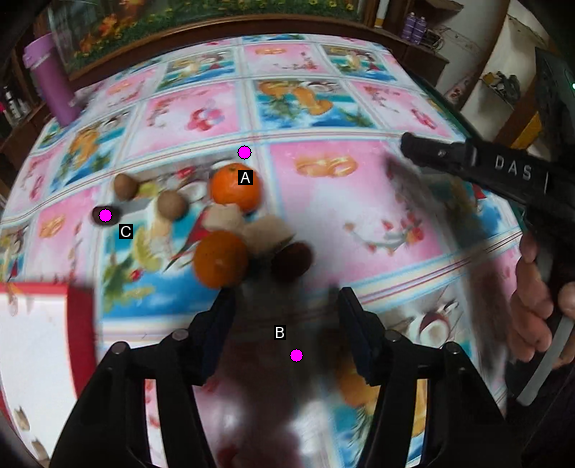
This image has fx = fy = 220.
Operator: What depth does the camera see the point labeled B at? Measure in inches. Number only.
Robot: 4.4
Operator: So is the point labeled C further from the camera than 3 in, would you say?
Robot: Yes.
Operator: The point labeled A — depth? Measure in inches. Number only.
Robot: 6.8
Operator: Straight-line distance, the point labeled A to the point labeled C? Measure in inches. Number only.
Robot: 5.0
